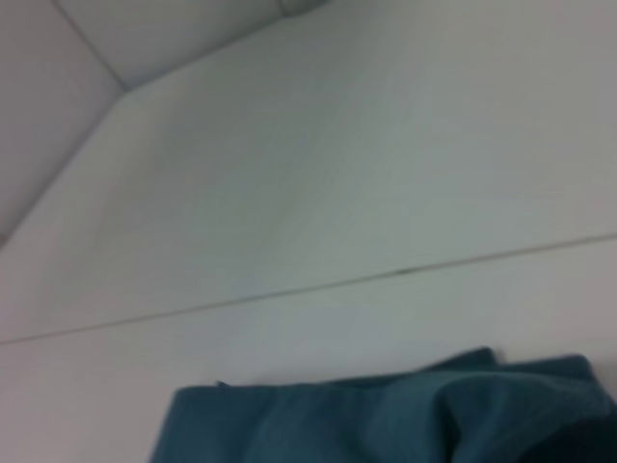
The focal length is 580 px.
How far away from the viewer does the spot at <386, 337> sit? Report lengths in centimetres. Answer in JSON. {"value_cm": 37.5}
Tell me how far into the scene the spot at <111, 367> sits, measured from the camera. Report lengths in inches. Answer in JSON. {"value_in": 20.3}
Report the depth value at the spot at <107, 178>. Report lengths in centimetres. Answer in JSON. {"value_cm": 87.0}
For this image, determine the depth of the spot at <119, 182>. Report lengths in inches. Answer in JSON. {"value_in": 32.8}
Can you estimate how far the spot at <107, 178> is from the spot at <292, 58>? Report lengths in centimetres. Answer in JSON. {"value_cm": 32.5}
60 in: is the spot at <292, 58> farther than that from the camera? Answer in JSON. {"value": false}
